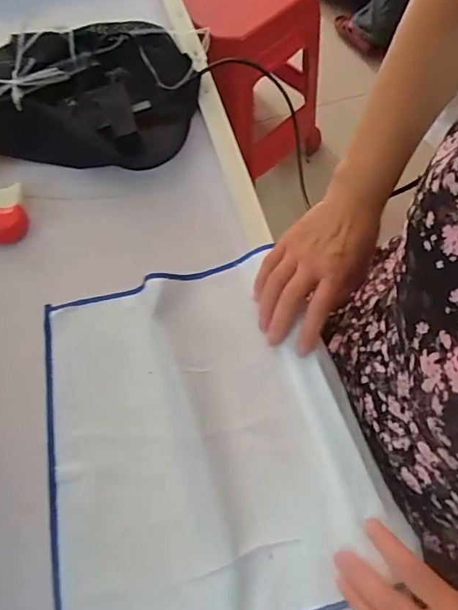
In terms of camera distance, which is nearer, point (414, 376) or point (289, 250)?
point (414, 376)

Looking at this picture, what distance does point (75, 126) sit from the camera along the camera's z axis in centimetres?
49.1

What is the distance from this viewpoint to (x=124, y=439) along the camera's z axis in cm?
42.2

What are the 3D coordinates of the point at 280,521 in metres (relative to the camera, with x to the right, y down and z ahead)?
(0.040, 0.169, 0.394)

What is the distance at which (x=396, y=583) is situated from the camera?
35.5 centimetres

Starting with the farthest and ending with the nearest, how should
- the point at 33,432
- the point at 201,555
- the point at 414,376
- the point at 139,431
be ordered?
1. the point at 33,432
2. the point at 139,431
3. the point at 201,555
4. the point at 414,376

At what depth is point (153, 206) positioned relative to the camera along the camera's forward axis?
52.2 cm

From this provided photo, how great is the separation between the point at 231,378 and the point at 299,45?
2.855 ft

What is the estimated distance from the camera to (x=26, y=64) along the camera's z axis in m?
0.491

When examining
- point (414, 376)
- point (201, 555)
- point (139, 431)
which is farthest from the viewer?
point (139, 431)

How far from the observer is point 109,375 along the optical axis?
443 millimetres

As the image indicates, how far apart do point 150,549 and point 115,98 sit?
0.427 metres

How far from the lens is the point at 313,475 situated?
40.5cm

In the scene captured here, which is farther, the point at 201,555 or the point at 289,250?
the point at 289,250

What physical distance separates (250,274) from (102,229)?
0.170 metres

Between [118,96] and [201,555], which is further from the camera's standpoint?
[118,96]

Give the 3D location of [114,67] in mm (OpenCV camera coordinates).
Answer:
(-131, -273, 558)

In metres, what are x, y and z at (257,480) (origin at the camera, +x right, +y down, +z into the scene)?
(0.023, 0.142, 0.406)

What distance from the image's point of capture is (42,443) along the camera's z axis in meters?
0.501

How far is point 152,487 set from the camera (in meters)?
0.405

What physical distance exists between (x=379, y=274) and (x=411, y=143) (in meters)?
0.135

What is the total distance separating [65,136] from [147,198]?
0.102 meters

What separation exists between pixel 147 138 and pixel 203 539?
1.286 ft
